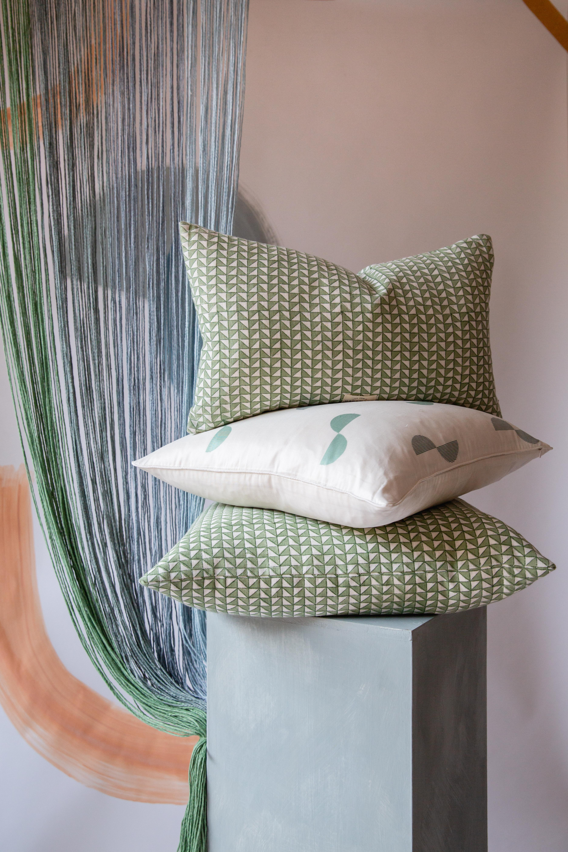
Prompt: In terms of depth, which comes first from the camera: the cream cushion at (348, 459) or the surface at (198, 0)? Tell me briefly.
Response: That would be the cream cushion at (348, 459).

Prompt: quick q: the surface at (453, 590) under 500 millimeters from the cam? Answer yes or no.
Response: No

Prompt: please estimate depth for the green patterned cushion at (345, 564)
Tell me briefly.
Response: 890 millimeters from the camera.

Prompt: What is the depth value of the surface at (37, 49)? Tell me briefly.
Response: Depth: 1206 millimeters.

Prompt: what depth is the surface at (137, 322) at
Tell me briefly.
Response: 1271 millimeters.

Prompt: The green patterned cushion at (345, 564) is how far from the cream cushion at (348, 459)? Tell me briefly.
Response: The distance is about 123 millimeters.

